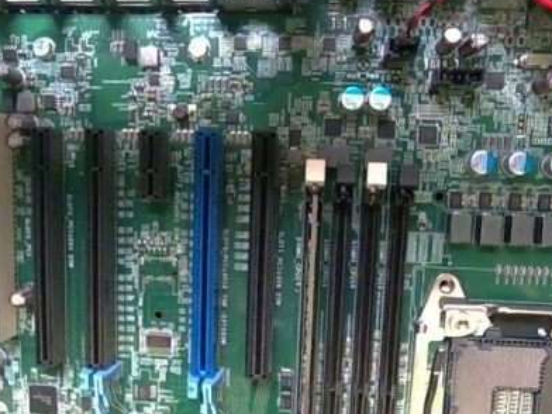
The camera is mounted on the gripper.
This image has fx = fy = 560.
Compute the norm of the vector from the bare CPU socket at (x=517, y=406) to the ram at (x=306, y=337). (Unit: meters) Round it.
0.08
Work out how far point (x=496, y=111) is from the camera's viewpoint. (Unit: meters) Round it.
0.20
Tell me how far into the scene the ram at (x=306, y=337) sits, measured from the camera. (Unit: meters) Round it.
0.21
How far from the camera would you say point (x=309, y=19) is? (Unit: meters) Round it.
0.20
